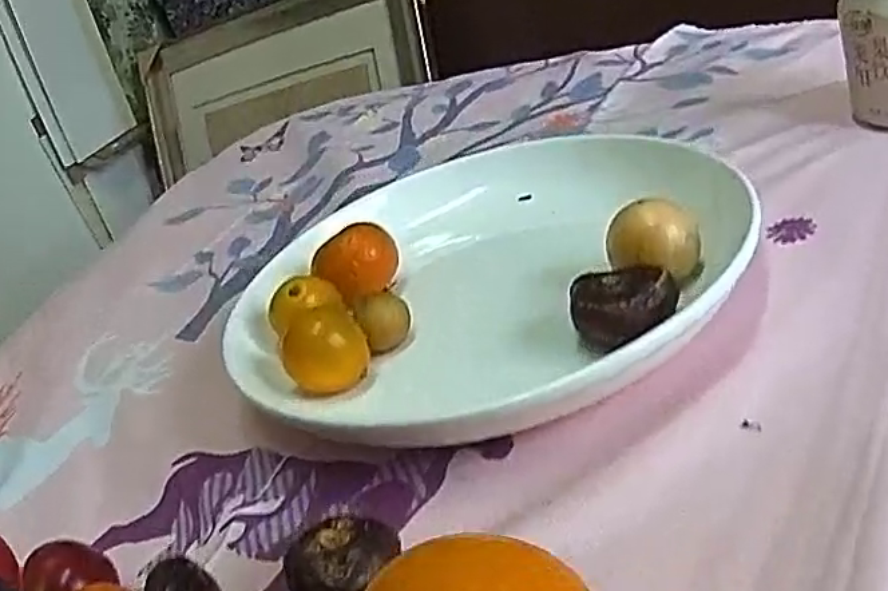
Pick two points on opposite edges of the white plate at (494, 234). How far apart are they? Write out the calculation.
Physical span ≈ 24.0 cm
Edges: (230, 376), (759, 209)
Span in pixels = √((759 - 230)² + (376 - 209)²) = 555 px
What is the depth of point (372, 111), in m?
0.720
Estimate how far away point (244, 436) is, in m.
0.375
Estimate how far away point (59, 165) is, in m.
1.418
